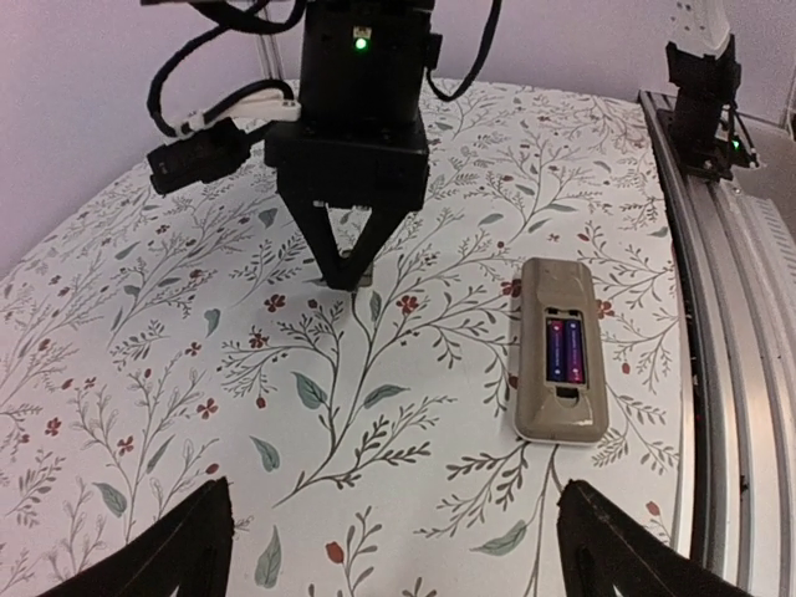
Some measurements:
In the left-right direction, the floral cloth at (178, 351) is displaced from the claw by 15.4 centimetres left.
From the lens, the floral cloth is about 27.3 centimetres away.
